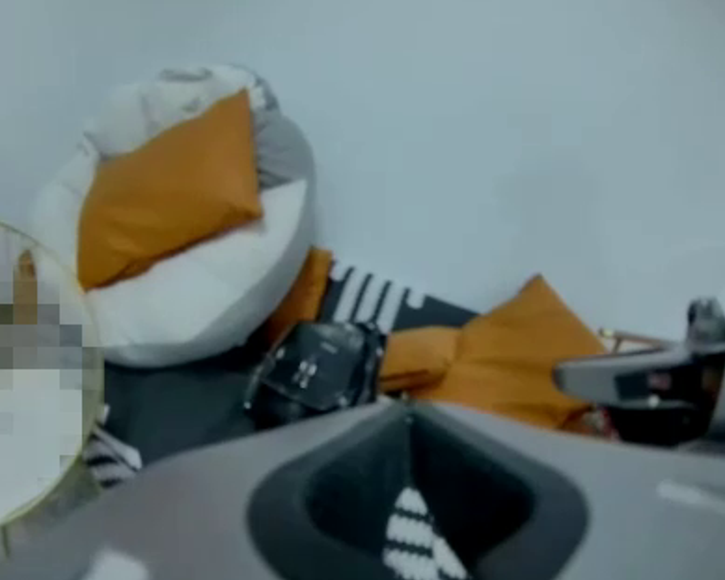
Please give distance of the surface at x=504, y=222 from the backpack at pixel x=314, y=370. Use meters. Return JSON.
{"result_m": 0.659}
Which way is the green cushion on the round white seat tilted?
The cushion on the round white seat is orange, not green, and it slopes up to the right.
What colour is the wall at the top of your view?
The wall is a pale blue-grey.
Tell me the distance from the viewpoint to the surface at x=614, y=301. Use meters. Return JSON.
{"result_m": 0.689}
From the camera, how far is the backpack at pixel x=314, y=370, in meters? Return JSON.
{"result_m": 0.627}
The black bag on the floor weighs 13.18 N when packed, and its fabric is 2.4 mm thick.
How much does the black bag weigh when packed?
The black bag weighs 13.18 N when packed.
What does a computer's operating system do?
It manages the computer's hardware and lets other programs run on it.
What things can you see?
White beanbag-like seat, orange cushions, black backpack, dark rug with white stripes, gold-rimmed round object, wall, grey gripper parts
